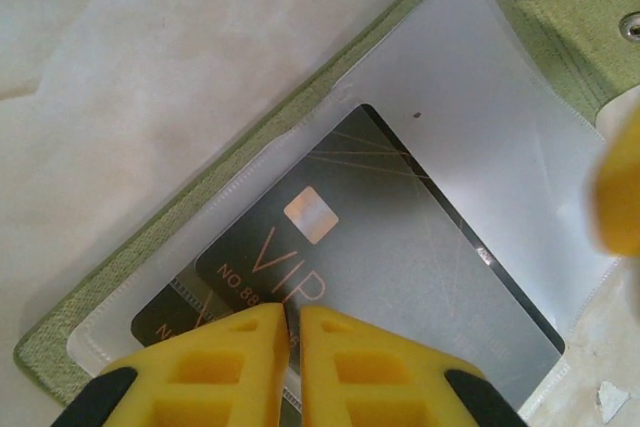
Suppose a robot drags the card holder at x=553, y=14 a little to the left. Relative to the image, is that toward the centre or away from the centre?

toward the centre

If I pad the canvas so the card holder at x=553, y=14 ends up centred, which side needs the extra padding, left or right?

right

